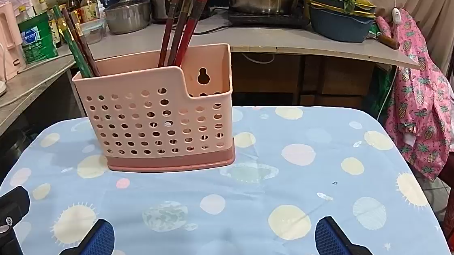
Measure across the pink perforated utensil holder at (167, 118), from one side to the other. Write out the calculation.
True size ≈ 15.9 cm
Edge pixels: (150, 51), (163, 171)
Size in pixels = √((163 − 150)² + (171 − 51)²) = 121 px
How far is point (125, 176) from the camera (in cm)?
33.3
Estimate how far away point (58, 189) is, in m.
0.318
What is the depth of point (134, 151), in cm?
32.3
